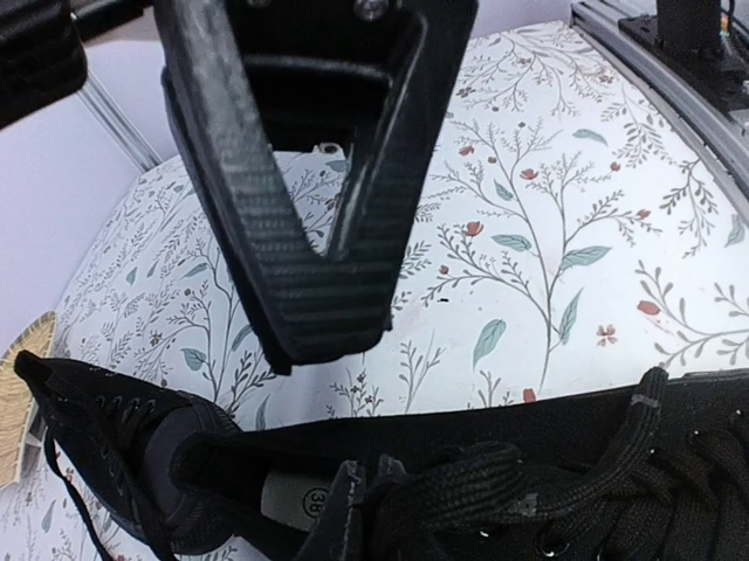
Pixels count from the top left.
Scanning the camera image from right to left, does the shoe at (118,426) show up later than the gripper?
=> yes
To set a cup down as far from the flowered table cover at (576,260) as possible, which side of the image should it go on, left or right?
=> left
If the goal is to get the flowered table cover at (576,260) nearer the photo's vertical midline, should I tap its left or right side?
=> right
